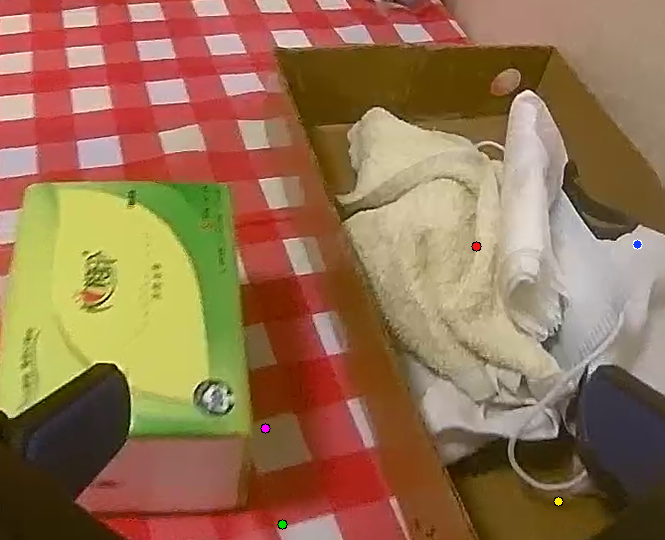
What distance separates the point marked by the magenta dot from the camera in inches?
roughly 13.7 inches

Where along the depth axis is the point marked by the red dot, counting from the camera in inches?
roughly 12.9 inches

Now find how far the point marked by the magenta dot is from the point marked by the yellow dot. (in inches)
roughly 5.7 inches

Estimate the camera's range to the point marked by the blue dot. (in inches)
roughly 14.6 inches

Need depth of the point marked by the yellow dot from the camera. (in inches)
roughly 13.3 inches

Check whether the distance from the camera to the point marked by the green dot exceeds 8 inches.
yes

